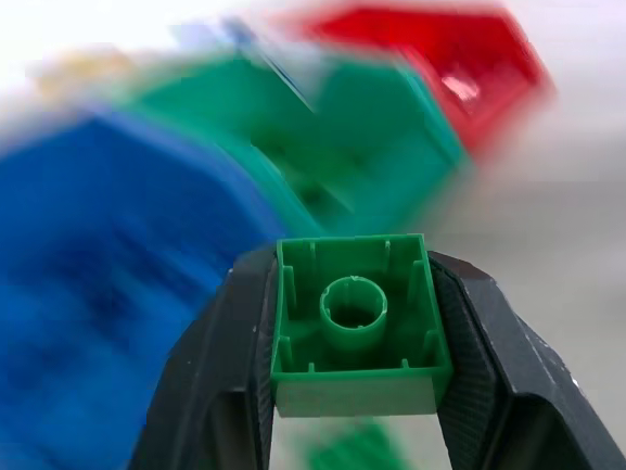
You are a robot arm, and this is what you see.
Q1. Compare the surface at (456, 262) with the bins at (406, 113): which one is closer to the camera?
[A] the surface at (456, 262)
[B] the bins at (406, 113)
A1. A

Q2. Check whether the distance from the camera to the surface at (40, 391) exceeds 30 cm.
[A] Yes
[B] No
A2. B

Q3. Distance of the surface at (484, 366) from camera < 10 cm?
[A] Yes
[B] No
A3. A

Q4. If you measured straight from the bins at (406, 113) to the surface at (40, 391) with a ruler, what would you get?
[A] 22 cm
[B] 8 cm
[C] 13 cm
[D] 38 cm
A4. A

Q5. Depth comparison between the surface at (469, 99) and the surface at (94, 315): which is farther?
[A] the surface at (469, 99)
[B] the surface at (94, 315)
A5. A

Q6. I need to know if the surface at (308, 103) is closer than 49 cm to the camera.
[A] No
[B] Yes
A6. B

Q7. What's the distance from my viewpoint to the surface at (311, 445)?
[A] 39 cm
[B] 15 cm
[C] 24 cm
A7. B

